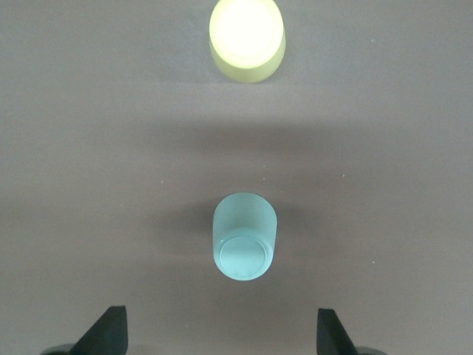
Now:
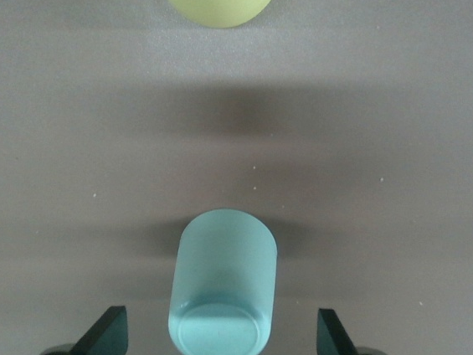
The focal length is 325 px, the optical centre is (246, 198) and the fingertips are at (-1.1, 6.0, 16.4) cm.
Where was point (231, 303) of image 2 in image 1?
[250, 236]
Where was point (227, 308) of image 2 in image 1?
[247, 240]
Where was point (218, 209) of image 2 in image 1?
[241, 192]
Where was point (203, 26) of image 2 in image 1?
[237, 82]
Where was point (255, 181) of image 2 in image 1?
[267, 178]
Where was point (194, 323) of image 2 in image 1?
[228, 251]
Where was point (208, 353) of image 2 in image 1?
[235, 270]
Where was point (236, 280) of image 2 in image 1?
[253, 226]
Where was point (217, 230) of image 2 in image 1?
[240, 203]
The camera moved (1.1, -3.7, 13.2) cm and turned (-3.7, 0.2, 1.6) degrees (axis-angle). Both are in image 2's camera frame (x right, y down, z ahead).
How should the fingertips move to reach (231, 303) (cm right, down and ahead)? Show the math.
Same point in image 1: (250, 236)
Lens distortion: small
With the camera's turn undone = (250, 236) rotated by (3.7, -0.2, -1.6) degrees = (250, 215)
Shift in y = 215 - 303 = -88 px
Pixels from centre = 215 - 198 = 17 px
Depth = (focal length * move down - pixels from centre * move ahead) / shift = (325 * (-3.7) - 17 * 13.2) / (-88) = (-1202.5 - 224.4) / (-88) = -1426.9 / (-88) = 16.2 cm
Right of the camera = (x - centre x) * depth / focal length = (231 - 246) * 16.2 / 325 = -0.7 cm
Down from the camera = (y - centre y) * depth / focal length = (303 - 198) * 16.2 / 325 = 5.2 cm
Offset = (right, down, depth) - fingertips = (-0.7, 5.2, 16.2) - (-1.1, 6.0, 16.4) = (0.4, -0.8, -0.2) cm
Is that point where the fingertips would close? yes
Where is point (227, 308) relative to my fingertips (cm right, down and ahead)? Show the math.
Same point in image 1: (247, 240)
Lens distortion: small
With the camera's turn undone = (247, 240) rotated by (3.7, -0.2, -1.6) degrees = (247, 219)
Shift in y = 219 - 308 = -89 px
Pixels from centre = 219 - 198 = 21 px
Depth = (focal length * move down - pixels from centre * move ahead) / shift = (325 * (-3.7) - 21 * 13.2) / (-89) = (-1202.5 - 277.2) / (-89) = -1479.7 / (-89) = 16.6 cm
Right of the camera = (x - centre x) * depth / focal length = (227 - 246) * 16.6 / 325 = -1.0 cm
Down from the camera = (y - centre y) * depth / focal length = (308 - 198) * 16.6 / 325 = 5.6 cm
Offset = (right, down, depth) - fingertips = (-1.0, 5.6, 16.6) - (-1.1, 6.0, 16.4) = (0.1, -0.4, 0.2) cm
Is that point where the fingertips would close? yes
